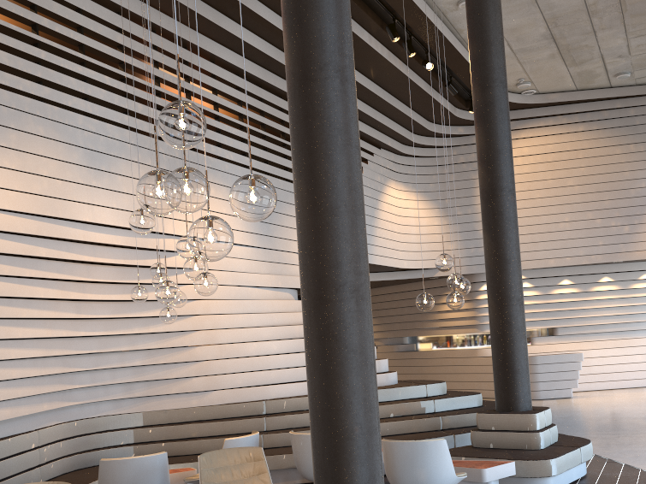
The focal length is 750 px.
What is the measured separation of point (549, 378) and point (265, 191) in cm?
1387

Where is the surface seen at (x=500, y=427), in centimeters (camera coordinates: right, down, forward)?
(183, 191, 763)

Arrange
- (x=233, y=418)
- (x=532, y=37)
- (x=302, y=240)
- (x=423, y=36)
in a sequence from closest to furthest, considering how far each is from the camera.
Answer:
(x=302, y=240) → (x=233, y=418) → (x=423, y=36) → (x=532, y=37)

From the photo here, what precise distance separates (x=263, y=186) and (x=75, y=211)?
4983mm

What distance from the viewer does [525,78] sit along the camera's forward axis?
1439 cm

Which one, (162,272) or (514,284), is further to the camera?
(514,284)

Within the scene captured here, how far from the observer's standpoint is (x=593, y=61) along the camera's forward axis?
13.8 meters

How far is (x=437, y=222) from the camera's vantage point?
16033 mm

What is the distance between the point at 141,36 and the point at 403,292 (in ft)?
35.3

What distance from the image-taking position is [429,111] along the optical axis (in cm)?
1476

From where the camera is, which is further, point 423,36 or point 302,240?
point 423,36

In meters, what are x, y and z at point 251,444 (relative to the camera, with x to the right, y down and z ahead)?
(-0.67, 1.89, 6.92)

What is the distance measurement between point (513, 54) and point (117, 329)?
27.7 feet

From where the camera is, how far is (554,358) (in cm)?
1534

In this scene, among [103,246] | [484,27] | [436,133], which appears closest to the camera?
[103,246]

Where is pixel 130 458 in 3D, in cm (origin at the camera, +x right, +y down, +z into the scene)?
(-157, 176, 600)

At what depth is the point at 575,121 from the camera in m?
15.6

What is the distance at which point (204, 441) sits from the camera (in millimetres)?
8446

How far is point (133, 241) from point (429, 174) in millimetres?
9334

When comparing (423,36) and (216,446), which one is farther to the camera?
(423,36)

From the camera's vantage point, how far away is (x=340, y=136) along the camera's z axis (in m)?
3.99

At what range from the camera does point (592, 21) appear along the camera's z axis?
470 inches

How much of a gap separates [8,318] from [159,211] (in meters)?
4.61
